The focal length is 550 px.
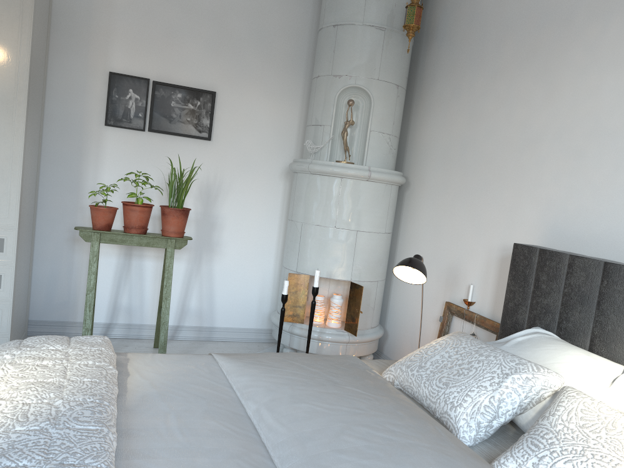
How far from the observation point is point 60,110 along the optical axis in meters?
3.52

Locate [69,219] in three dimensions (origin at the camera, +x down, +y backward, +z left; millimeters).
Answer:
(-93, -3615, 1576)

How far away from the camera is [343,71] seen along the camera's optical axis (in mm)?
3408

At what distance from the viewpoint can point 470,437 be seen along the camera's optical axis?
1.49m

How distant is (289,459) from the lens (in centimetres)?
121

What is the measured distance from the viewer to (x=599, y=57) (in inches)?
91.5

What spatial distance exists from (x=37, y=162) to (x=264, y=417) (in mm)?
2609

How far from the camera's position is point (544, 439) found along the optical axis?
1.31 metres

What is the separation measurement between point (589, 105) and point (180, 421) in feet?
6.75

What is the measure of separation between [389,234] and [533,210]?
1138 mm

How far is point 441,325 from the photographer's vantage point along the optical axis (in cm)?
316

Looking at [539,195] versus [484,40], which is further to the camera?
[484,40]

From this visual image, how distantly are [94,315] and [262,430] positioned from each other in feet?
8.95

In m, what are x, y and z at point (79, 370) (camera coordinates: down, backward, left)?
(0.37, -1.51, 0.64)

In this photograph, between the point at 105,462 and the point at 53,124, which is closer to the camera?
the point at 105,462

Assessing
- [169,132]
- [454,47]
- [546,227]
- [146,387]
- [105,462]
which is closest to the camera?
[105,462]

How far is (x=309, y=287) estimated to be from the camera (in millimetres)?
3678

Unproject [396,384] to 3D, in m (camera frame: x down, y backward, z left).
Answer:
(0.51, -1.87, -0.29)

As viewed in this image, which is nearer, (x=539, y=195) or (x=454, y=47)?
(x=539, y=195)

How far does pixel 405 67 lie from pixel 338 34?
0.47m

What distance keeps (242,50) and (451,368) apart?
285 cm

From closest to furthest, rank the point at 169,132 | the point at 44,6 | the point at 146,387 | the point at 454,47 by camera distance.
the point at 146,387 → the point at 44,6 → the point at 454,47 → the point at 169,132

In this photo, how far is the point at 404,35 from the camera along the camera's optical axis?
3459 mm
